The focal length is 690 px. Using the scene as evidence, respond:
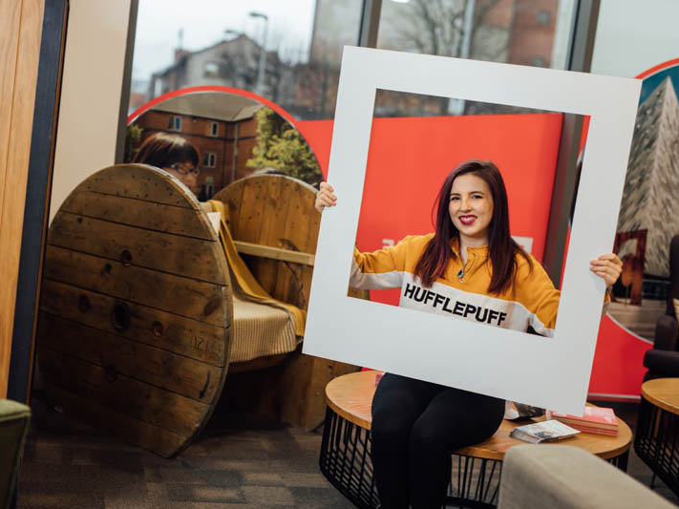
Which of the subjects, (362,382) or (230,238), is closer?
(362,382)

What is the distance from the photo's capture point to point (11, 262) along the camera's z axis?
5.68 ft

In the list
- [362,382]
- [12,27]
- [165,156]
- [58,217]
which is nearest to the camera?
[12,27]

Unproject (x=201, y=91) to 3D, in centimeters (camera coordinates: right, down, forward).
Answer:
(-72, -85, 359)

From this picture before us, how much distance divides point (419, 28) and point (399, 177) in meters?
1.74

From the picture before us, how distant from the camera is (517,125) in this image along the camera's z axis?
4.01 metres

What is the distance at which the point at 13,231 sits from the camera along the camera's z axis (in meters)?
1.73

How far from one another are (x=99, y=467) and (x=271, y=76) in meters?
2.16

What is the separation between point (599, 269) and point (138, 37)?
102 inches

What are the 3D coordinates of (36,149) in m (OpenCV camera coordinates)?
(-0.76, -0.26, 1.73)

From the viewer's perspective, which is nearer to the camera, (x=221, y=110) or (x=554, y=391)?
(x=554, y=391)

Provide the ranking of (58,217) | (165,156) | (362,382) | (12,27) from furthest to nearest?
(165,156) > (58,217) > (362,382) > (12,27)

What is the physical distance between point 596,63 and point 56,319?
3195mm

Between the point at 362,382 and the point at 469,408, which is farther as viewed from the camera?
the point at 362,382

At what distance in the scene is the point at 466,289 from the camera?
1896 mm

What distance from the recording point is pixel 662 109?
4.10 m

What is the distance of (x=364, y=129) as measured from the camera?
183 cm

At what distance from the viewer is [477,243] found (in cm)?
192

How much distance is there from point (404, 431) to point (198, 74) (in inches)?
94.2

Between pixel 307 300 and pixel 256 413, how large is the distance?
0.66 m

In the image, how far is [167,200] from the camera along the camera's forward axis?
2.61 m

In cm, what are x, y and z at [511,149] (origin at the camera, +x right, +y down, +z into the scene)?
(57, -35, 233)

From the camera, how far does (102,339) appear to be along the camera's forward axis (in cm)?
283
